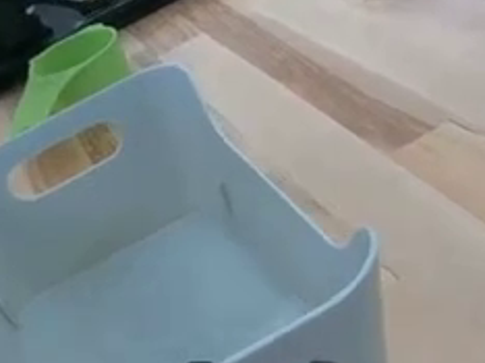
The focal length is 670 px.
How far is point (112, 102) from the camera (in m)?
0.32
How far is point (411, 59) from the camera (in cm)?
40.7
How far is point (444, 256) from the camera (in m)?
0.28
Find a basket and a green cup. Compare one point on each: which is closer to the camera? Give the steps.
Basket: at (160, 266), depth ~ 33.6 cm
Green cup: at (81, 65), depth ~ 48.1 cm
Compare the depths: 33.6 < 48.1
Closer to the camera: basket
